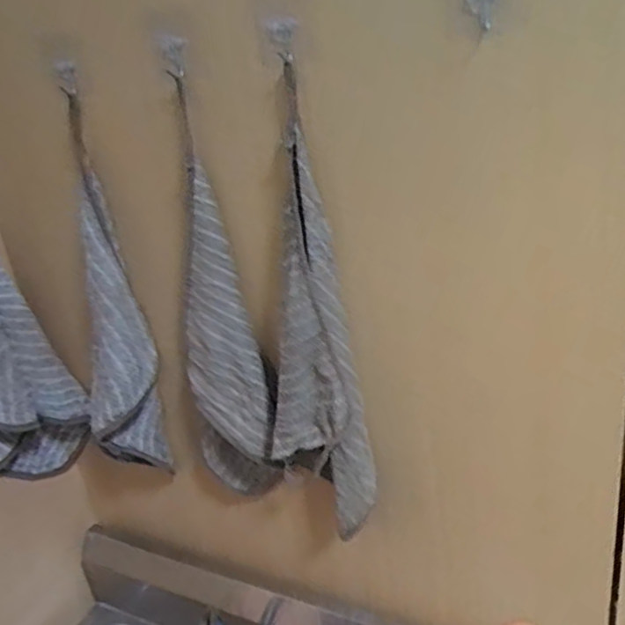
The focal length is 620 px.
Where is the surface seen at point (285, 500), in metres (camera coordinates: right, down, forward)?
(-0.030, 0.210, 0.691)

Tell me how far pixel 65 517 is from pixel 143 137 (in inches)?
20.33

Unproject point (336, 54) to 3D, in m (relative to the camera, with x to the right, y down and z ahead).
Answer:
(0.019, -0.198, 0.473)

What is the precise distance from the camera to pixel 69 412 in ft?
2.468

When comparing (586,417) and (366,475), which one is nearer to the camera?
(586,417)

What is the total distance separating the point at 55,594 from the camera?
831 millimetres

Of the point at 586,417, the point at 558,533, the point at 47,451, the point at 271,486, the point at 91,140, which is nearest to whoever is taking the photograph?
the point at 586,417

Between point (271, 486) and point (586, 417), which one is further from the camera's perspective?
point (271, 486)

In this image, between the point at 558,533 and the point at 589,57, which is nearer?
the point at 589,57

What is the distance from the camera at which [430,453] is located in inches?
22.67

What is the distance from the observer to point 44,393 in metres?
0.718

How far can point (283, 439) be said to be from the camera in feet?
1.855

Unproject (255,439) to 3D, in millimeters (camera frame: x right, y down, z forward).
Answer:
(-54, 122, 593)

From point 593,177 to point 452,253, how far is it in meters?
0.122

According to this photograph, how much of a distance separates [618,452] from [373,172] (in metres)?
0.294

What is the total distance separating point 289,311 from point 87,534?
0.509 metres

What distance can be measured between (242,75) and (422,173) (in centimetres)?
17.1

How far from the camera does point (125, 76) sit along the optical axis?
0.641 metres

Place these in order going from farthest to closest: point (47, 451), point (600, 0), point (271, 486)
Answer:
1. point (47, 451)
2. point (271, 486)
3. point (600, 0)

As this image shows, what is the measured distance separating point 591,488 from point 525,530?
0.082 m

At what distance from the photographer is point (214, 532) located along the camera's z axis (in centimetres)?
82.6

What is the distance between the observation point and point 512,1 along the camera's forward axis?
39.9cm

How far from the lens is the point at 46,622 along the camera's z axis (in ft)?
2.684
